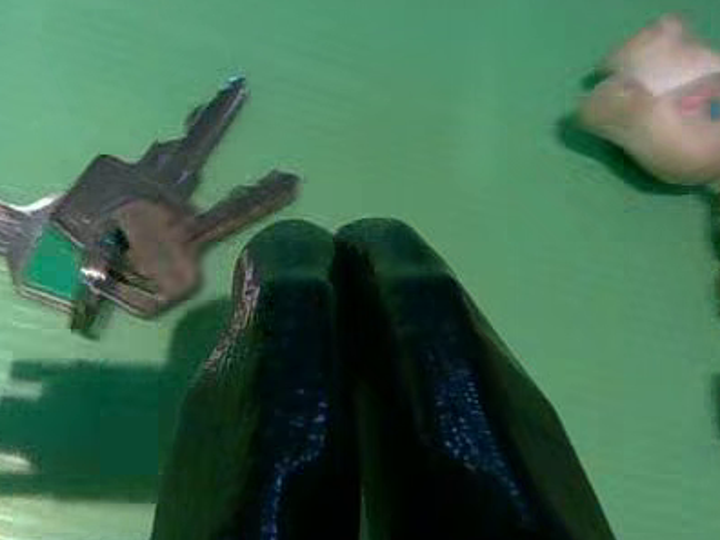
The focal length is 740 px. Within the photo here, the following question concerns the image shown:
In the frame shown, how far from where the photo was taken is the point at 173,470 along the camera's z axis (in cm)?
7.1

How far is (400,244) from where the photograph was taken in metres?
0.09

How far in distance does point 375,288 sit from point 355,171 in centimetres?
6.1

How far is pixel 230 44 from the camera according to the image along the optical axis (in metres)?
0.14

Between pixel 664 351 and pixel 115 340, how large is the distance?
0.10 m

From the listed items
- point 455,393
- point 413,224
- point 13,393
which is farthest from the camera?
point 413,224

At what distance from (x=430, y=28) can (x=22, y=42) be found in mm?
83

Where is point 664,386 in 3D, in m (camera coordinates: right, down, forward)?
(0.055, 0.021, 0.142)

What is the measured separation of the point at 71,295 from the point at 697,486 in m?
0.11

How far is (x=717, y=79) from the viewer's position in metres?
0.15

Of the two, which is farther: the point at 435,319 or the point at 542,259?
the point at 542,259

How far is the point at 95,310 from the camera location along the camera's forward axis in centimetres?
11.5

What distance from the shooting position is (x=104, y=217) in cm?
11.9

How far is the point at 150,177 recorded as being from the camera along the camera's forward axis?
124 mm

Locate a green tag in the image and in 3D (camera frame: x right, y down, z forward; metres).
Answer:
[55,262], at (-0.049, -0.001, 0.115)

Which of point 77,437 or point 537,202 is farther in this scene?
point 537,202

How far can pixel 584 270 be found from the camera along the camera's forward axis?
0.15 metres

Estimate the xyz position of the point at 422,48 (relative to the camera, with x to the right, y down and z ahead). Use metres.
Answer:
(0.013, -0.047, 0.153)
